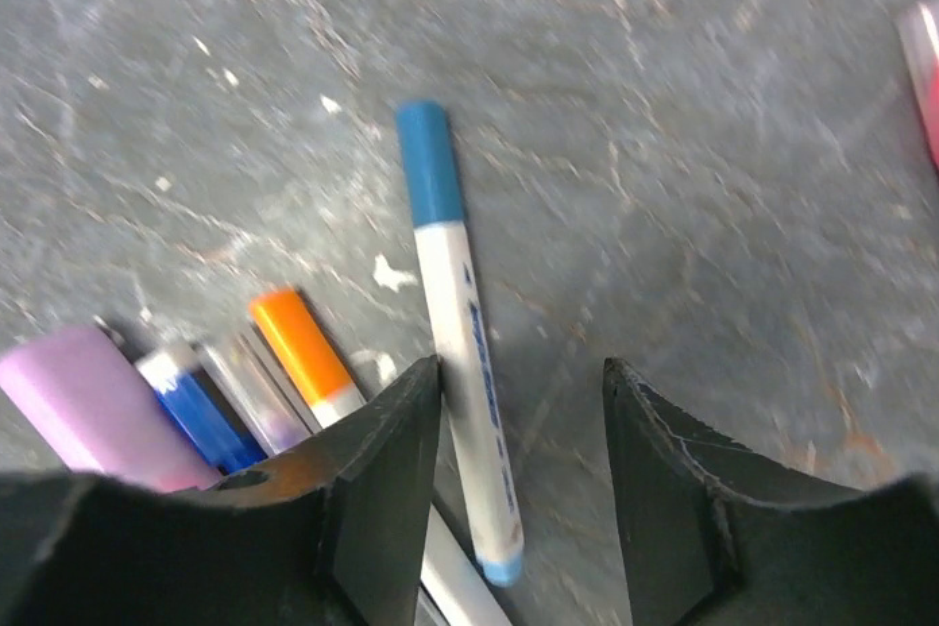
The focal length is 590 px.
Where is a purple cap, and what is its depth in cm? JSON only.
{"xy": [80, 393], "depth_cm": 13.6}
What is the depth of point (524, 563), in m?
0.159
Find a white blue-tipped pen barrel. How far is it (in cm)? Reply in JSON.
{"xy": [422, 120], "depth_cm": 14.1}
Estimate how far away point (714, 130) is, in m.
0.150
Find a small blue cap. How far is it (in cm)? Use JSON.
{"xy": [501, 572], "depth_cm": 15.0}
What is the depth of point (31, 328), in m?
0.154
